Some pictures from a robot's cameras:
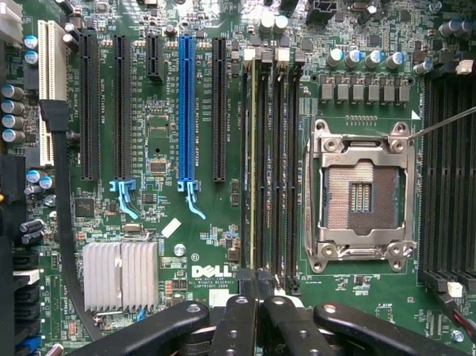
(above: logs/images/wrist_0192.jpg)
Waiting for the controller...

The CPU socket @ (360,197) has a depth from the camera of 7.8 inches.
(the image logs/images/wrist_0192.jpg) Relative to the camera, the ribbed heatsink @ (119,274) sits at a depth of 7.3 inches.
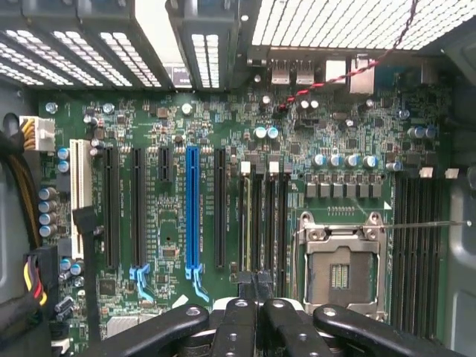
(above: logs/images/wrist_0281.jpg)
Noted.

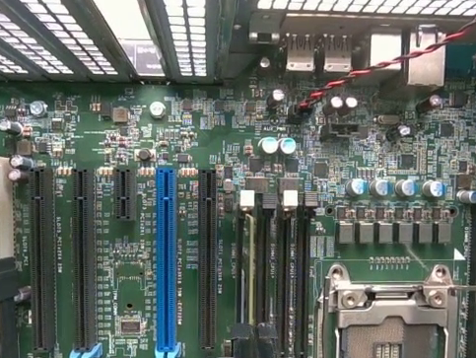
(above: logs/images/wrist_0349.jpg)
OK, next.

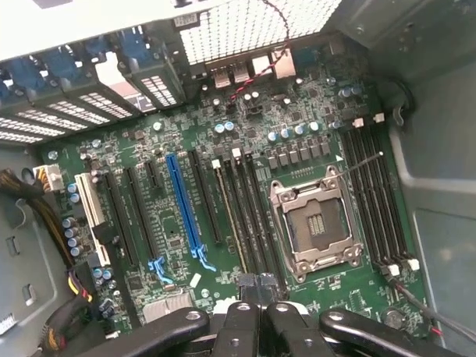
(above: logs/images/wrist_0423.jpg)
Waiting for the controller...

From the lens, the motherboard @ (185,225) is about 11.3 inches away.
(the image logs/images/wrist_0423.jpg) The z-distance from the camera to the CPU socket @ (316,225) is 11.7 inches.
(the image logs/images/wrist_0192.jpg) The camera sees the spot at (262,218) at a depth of 7.7 inches.
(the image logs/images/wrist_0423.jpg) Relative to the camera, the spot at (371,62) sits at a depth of 11.8 inches.
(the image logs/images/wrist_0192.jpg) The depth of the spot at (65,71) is 7.2 inches.
